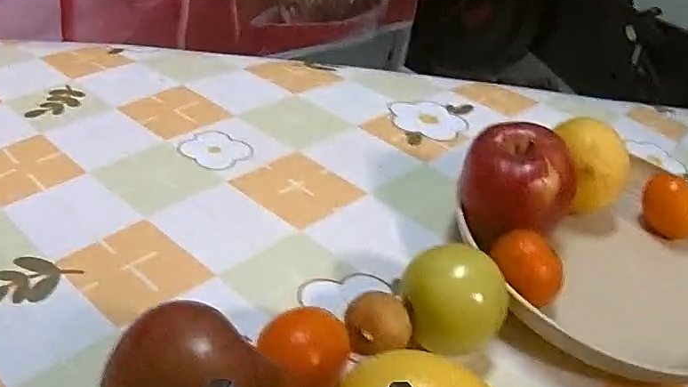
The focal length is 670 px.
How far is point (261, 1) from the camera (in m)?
1.053
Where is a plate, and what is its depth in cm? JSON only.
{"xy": [643, 306], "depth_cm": 31.7}
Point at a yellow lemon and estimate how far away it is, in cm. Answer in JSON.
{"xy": [598, 154], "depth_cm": 33.9}
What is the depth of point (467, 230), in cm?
31.4
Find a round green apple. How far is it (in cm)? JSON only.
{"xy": [455, 290], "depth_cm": 26.2}
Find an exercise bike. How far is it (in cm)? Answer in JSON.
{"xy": [495, 1], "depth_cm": 130.5}
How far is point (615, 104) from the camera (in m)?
0.527
